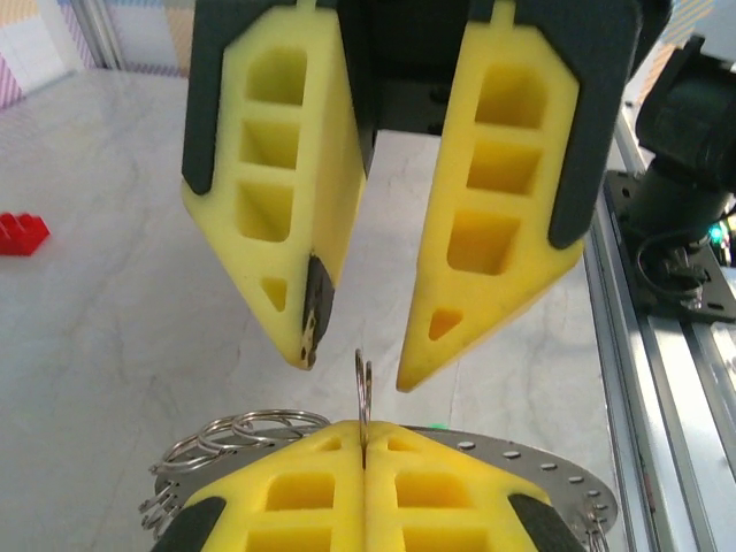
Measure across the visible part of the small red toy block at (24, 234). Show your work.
Physical span ≈ 3.6 cm
Opposite edges: (24, 214), (24, 255)
Span in the image = 255 − 214 = 41 px
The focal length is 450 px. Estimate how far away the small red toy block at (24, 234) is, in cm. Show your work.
Distance from the camera = focal length × physical span / span in the image = 450 × 3.6 / 41 = 39.5 cm
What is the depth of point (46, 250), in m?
0.379
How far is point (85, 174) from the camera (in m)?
0.470
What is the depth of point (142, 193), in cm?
44.3
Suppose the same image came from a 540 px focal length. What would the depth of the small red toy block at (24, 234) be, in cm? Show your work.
Distance from the camera = focal length × physical span / span in the image = 540 × 3.6 / 41 = 47.4 cm
